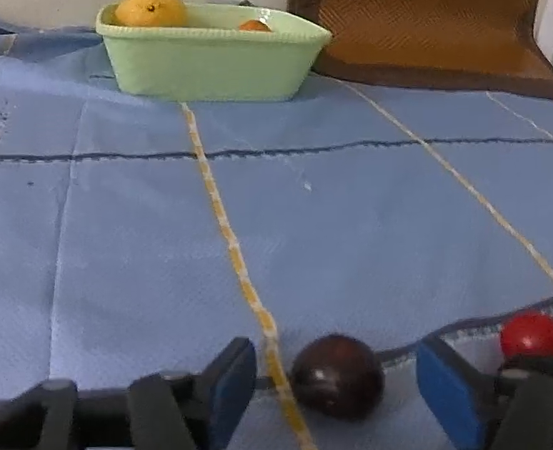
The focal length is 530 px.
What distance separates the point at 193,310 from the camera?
19.2 cm

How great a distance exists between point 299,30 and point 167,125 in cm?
17.8

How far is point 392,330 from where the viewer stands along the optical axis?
19.6cm

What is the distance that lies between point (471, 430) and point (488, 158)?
293 millimetres

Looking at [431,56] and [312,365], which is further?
[431,56]

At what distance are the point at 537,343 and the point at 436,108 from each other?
11.57 inches

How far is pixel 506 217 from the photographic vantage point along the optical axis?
282mm

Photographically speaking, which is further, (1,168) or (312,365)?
(1,168)

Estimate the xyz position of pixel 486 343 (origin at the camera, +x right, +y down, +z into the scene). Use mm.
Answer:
(82, 47, 195)

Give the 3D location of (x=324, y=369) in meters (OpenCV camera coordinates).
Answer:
(0.013, 0.042, 0.150)

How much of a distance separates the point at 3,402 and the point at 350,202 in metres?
0.188

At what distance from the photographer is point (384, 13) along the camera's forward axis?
0.566m

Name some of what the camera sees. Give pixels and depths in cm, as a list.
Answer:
- dark purple plum (336,376): 14.8 cm
- pale green basket (210,60): 34.7 cm
- blue bedsheet (46,199): 23.7 cm
- yellow-orange fruit (151,8): 41.0 cm

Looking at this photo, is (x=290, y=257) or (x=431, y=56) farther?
(x=431, y=56)

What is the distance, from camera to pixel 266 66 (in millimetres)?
362

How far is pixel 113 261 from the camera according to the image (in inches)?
8.23

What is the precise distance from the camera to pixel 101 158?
0.279 m

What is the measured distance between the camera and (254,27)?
45.5 cm
